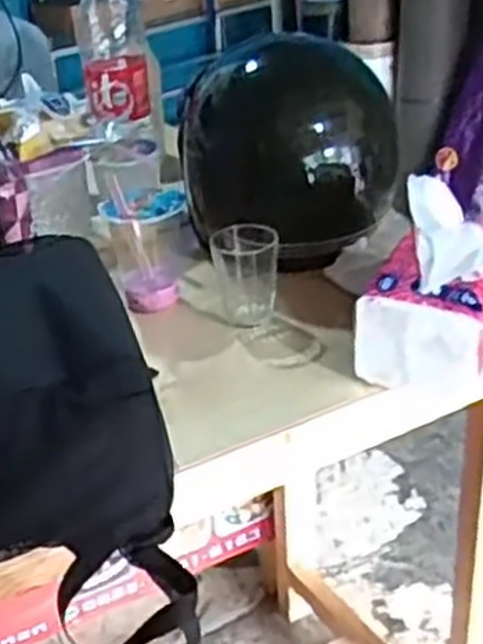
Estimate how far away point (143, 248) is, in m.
0.96
